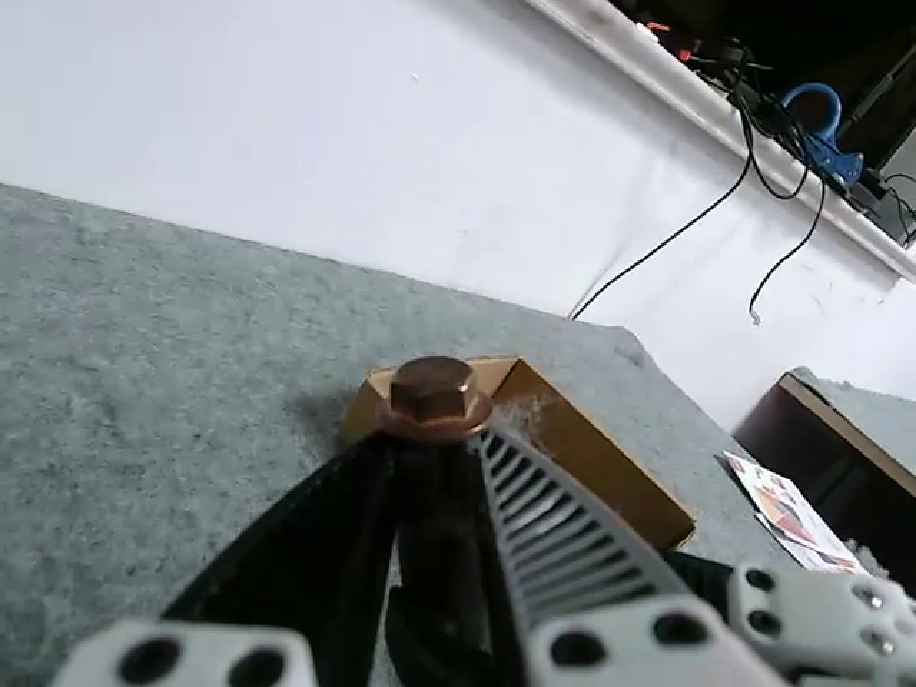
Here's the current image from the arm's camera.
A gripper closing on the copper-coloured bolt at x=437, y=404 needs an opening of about 1.9 centimeters.
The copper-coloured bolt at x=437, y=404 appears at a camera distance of 11.6 centimeters.
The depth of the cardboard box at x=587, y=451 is 42.2 centimeters.
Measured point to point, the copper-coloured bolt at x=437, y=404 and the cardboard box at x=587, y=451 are 32.5 centimeters apart.
